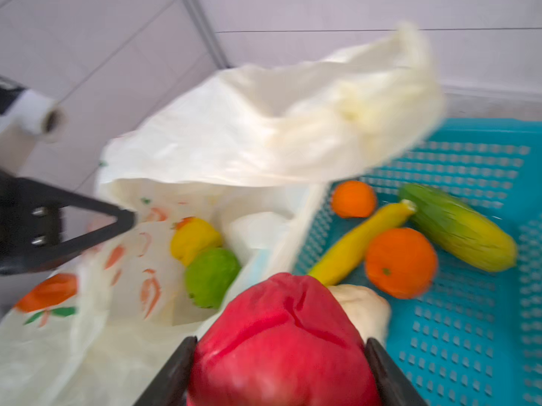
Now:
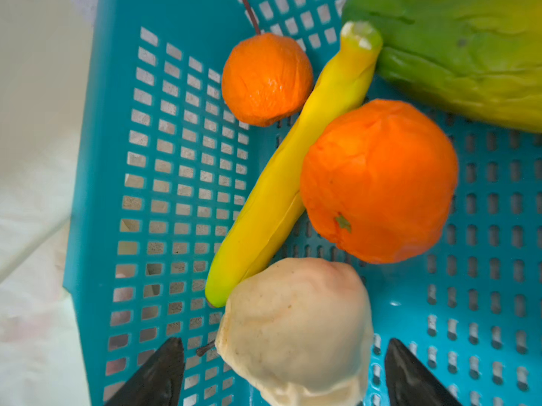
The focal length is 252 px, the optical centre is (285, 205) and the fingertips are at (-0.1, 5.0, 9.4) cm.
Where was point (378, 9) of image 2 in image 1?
[415, 195]
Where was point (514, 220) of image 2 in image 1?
[457, 300]
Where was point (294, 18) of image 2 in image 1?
[374, 178]
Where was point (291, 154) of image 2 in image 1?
[361, 236]
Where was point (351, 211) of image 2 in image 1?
[394, 265]
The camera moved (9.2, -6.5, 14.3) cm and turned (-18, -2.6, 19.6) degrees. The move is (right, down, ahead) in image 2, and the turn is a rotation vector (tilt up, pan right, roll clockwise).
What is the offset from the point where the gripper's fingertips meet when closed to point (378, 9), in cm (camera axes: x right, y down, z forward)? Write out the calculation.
In image 1: (415, 195)
Lens distortion: small, but non-square pixels can throw off triangulation
Depth ~ 11.6 cm
Right of the camera ~ 4.3 cm
Down from the camera ~ -8.5 cm
Offset = (right, down, depth) - fingertips = (4.3, -8.5, 11.6) - (-0.1, 5.0, 9.4) = (4.4, -13.5, 2.2) cm
If I closed now, would that point be between the fingertips? no
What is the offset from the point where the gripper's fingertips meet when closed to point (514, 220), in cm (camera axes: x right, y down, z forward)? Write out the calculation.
In image 1: (457, 300)
Lens distortion: small, but non-square pixels can throw off triangulation
Depth ~ 12.4 cm
Right of the camera = (x - centre x) * depth / focal length = (514 - 285) * 12.4 / 252 = 11.3 cm
Down from the camera = (y - centre y) * depth / focal length = (220 - 205) * 12.4 / 252 = 0.7 cm
Offset = (right, down, depth) - fingertips = (11.3, 0.7, 12.4) - (-0.1, 5.0, 9.4) = (11.4, -4.3, 3.0) cm
If I closed now, would that point be between the fingertips? no
